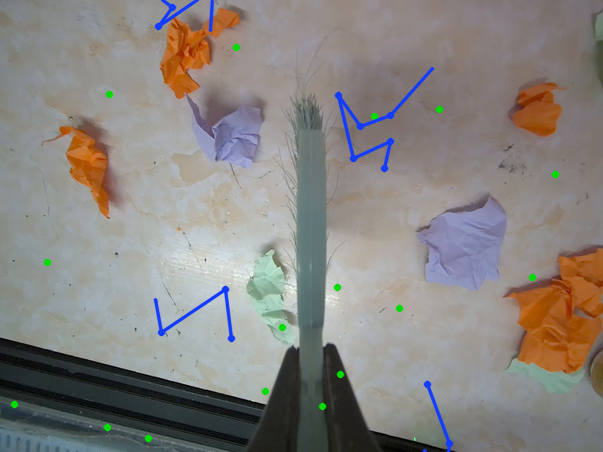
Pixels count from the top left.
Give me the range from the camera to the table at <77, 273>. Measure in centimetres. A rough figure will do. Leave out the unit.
27
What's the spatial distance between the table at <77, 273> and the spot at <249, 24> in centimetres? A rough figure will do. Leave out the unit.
28
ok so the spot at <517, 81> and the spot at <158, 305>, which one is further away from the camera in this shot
spot at <158, 305>
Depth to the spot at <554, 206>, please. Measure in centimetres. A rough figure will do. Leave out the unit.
23
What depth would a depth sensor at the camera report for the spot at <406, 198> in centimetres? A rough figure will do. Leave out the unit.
24
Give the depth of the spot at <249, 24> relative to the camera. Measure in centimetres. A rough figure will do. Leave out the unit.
22
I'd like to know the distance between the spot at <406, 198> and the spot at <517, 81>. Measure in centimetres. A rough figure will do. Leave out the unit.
14
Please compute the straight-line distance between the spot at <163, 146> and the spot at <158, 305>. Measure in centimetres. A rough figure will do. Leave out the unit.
15
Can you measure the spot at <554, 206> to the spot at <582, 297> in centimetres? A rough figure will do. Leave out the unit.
8
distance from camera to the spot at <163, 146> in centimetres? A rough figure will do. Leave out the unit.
24
